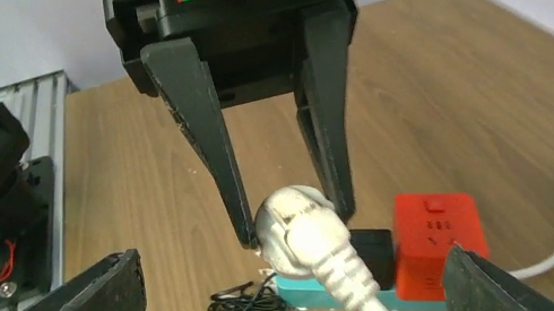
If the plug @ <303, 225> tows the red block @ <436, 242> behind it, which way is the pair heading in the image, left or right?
left

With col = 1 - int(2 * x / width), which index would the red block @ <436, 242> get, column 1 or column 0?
column 0

